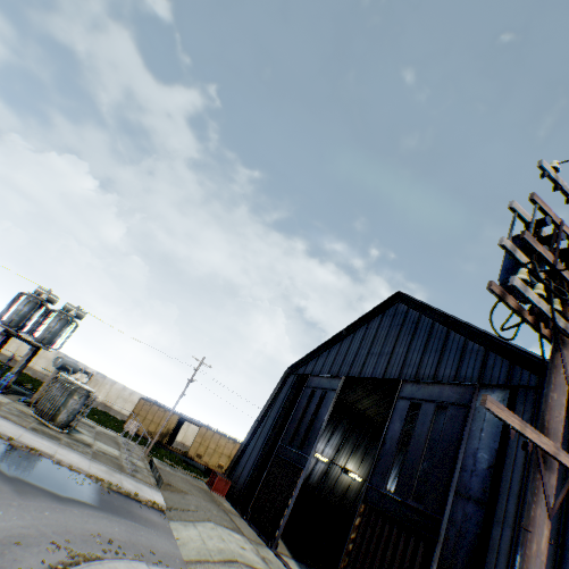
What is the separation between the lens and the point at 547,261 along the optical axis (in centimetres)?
421

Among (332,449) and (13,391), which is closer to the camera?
(13,391)

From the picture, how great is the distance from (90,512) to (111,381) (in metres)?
34.2

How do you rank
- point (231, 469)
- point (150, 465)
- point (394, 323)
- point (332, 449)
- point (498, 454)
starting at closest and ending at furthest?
point (498, 454), point (394, 323), point (150, 465), point (231, 469), point (332, 449)

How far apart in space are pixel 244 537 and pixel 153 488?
634cm

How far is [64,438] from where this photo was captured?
75.2 ft

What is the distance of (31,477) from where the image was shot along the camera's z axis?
1522cm

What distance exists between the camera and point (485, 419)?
47.5 ft

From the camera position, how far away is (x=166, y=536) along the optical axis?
16544 millimetres

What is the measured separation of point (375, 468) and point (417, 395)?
13.3 ft

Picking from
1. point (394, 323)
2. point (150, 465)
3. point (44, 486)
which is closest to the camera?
point (44, 486)

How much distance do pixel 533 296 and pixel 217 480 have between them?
2948cm

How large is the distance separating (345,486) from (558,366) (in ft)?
116

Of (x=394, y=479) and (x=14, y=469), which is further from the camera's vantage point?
(x=394, y=479)

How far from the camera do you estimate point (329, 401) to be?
24279 millimetres

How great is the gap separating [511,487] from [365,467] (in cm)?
2506

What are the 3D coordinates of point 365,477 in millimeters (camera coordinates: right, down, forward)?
(7858, 18556, 34981)

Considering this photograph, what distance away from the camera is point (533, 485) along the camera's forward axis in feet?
11.8

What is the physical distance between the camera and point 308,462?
22.4m

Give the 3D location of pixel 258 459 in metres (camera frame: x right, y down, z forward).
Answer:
(-1.87, 13.22, 27.77)

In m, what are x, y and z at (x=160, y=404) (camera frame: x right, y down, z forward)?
(-14.36, 14.15, 43.46)

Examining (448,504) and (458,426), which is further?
(458,426)

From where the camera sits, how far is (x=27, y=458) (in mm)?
17152
